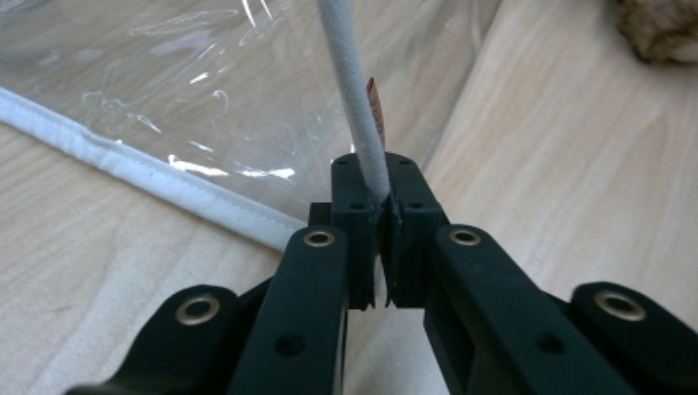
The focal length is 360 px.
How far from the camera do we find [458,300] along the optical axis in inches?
2.62

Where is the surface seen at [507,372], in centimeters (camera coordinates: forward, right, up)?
(5.0, 2.3, -2.5)

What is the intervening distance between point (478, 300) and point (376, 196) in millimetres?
41

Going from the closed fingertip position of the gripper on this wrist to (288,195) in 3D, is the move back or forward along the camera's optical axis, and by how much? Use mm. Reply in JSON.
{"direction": "forward", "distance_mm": 24}

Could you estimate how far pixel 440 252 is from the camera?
0.07 m

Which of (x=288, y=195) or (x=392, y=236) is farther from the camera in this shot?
(x=288, y=195)

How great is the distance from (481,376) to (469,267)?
0.02m

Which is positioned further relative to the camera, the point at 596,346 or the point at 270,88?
the point at 270,88

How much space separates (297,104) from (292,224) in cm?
7.1

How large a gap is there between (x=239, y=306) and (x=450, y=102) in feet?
0.49

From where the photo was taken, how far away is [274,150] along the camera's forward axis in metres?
0.15

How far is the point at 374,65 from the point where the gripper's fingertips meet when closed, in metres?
0.10

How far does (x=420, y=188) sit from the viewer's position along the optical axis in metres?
0.09

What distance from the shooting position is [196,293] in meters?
0.07

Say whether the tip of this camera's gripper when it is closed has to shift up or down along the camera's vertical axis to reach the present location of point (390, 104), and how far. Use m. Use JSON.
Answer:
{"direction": "up", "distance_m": 0.052}

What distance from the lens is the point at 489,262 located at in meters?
0.07

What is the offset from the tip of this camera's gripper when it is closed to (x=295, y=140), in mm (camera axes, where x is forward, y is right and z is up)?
(46, -34, 32)

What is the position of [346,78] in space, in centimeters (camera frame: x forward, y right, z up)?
(8.5, 0.0, 2.8)

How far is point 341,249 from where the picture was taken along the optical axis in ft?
0.25

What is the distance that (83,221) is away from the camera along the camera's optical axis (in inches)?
4.77

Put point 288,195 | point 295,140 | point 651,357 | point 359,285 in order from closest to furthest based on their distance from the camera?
point 651,357 → point 359,285 → point 288,195 → point 295,140

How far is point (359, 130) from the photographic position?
9.1cm

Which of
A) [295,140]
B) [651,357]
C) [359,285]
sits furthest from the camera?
[295,140]

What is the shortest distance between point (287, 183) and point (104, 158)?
0.215 ft

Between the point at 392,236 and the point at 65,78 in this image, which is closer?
the point at 392,236

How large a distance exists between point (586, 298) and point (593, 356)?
0.02 meters

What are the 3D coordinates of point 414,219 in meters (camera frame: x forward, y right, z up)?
(0.082, 0.015, -0.005)
